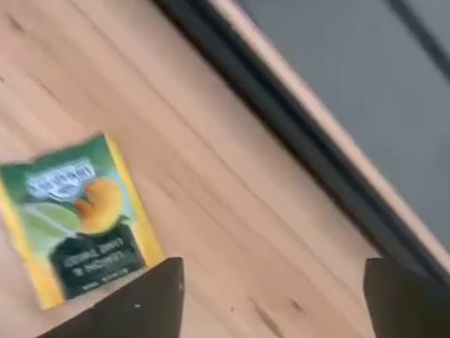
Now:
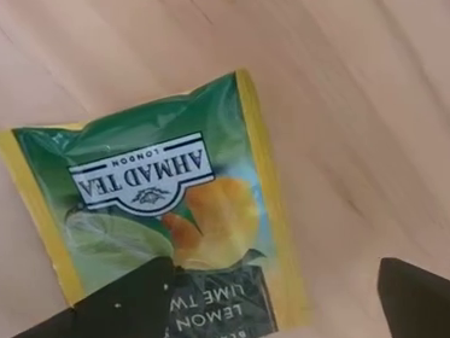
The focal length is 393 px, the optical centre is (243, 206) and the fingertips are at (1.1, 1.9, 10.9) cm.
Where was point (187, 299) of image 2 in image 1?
[90, 252]
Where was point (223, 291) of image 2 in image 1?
[110, 243]
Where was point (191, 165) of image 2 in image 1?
[86, 173]
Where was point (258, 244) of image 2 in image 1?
[124, 211]
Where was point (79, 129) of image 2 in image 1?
[28, 162]
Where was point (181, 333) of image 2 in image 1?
[89, 273]
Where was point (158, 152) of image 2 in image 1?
[69, 167]
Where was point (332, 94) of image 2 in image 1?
[148, 139]
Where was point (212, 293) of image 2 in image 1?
[104, 246]
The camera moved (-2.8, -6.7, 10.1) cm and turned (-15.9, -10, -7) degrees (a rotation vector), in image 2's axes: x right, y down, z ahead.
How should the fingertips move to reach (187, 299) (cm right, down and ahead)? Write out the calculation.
In image 1: (90, 252)
Lens distortion: small
Corrected for the turn = (90, 252) rotated by (15.9, 10, 7) degrees = (166, 128)
Parallax in y = 128 - 299 = -171 px
Pixels from centre = 128 - 206 = -78 px
Depth = (focal length * move down - pixels from centre * move ahead) / parallax = (393 * (-6.7) - (-78) * 10.1) / (-171) = (-2633.1 - (-787.8)) / (-171) = -1845.3 / (-171) = 10.8 cm
Right of the camera = (x - centre x) * depth / focal length = (187 - 243) * 10.8 / 393 = -1.5 cm
Down from the camera = (y - centre y) * depth / focal length = (299 - 206) * 10.8 / 393 = 2.6 cm
From the fingertips = (right, down, depth) - fingertips = (-1.5, 2.6, 10.8) - (1.1, 1.9, 10.9) = (-2.6, 0.7, -0.1) cm
Between the fingers? maybe
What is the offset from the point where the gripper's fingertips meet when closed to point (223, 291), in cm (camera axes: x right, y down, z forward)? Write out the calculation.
In image 1: (110, 243)
Lens distortion: small
Corrected for the turn = (110, 243) rotated by (15.9, 10, 7) degrees = (185, 122)
Parallax in y = 122 - 291 = -169 px
Pixels from centre = 122 - 206 = -84 px
Depth = (focal length * move down - pixels from centre * move ahead) / parallax = (393 * (-6.7) - (-84) * 10.1) / (-169) = (-2633.1 - (-848.4)) / (-169) = -1784.7 / (-169) = 10.6 cm
Right of the camera = (x - centre x) * depth / focal length = (223 - 243) * 10.6 / 393 = -0.5 cm
Down from the camera = (y - centre y) * depth / focal length = (291 - 206) * 10.6 / 393 = 2.3 cm
From the fingertips = (right, down, depth) - fingertips = (-0.5, 2.3, 10.6) - (1.1, 1.9, 10.9) = (-1.6, 0.4, -0.3) cm
Between the fingers? yes
